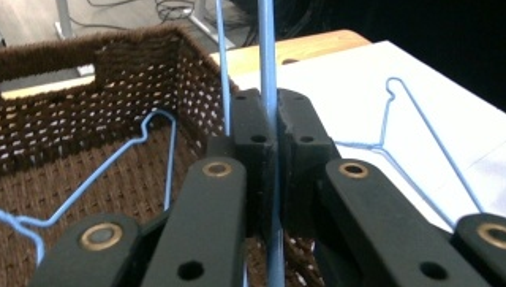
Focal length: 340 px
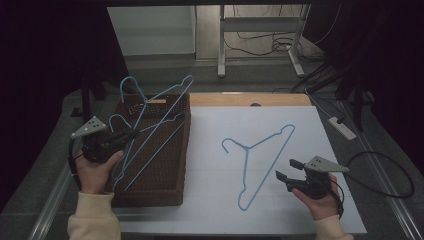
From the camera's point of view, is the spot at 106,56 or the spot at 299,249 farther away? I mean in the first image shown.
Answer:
The spot at 106,56
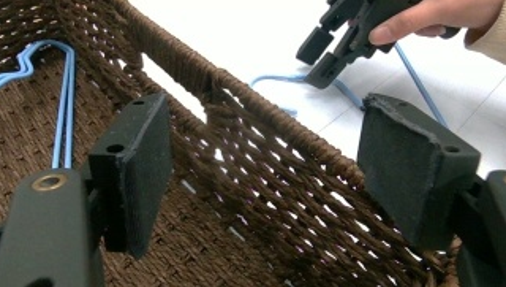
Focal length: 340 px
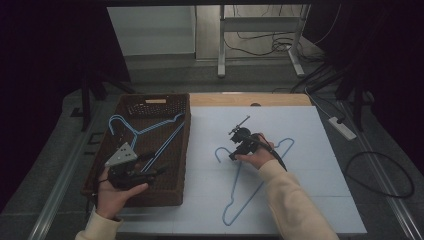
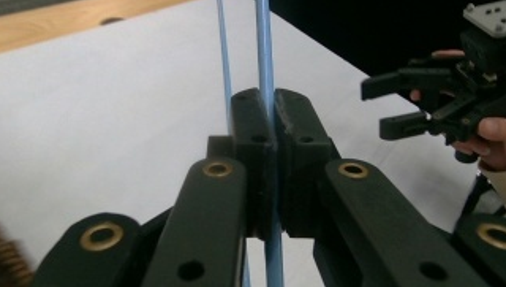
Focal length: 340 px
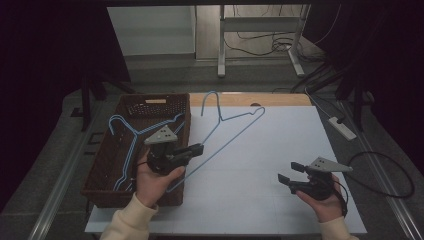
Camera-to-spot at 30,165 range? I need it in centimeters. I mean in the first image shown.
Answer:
About 32.9 cm
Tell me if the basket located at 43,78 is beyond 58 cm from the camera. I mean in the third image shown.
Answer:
No
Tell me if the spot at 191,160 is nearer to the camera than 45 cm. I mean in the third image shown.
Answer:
Yes
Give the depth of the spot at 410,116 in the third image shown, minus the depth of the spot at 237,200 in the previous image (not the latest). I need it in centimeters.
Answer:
2.8 cm
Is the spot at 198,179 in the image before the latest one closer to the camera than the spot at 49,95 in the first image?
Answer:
Yes
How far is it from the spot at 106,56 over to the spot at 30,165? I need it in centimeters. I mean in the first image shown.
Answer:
About 13.1 cm
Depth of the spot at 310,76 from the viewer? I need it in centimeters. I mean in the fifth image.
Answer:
About 51.8 cm
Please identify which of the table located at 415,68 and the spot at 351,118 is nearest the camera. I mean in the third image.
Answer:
The spot at 351,118
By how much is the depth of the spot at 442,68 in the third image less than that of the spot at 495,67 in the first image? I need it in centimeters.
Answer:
56.4 cm
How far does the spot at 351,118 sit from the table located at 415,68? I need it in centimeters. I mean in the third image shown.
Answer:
About 13.5 cm
